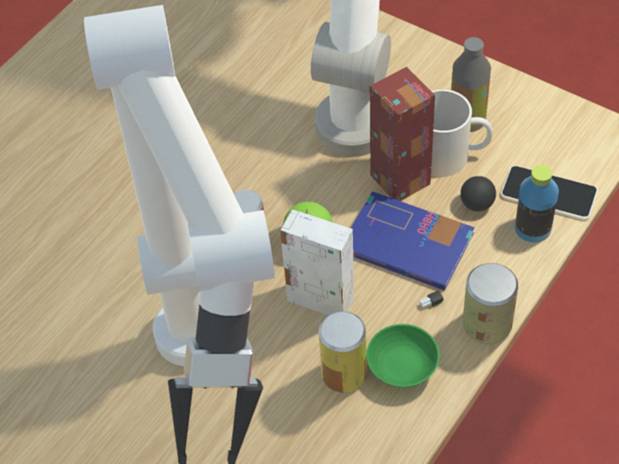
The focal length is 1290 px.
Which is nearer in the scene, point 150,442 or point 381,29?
point 150,442

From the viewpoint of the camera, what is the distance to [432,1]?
3628mm

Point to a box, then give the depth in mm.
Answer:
(401, 134), 1938 mm

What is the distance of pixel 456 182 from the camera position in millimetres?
2090

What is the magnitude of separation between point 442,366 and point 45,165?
0.75m

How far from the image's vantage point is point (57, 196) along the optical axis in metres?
2.11

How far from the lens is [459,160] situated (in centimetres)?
208.0

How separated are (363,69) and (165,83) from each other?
0.58 meters

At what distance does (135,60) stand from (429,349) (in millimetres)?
681

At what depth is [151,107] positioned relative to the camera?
1.46m

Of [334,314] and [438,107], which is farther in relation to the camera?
[438,107]

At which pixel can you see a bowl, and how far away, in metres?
(402,355), 1.897 metres

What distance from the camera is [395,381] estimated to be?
6.129ft

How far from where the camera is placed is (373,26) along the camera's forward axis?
197.2 centimetres

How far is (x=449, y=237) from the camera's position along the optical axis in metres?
2.01

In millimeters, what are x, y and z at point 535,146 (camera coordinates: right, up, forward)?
(372, 141, 2128)

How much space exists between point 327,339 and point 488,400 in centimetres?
117.3

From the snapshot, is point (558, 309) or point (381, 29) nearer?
point (381, 29)

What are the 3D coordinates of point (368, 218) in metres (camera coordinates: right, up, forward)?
(0.093, 0.021, 2.036)
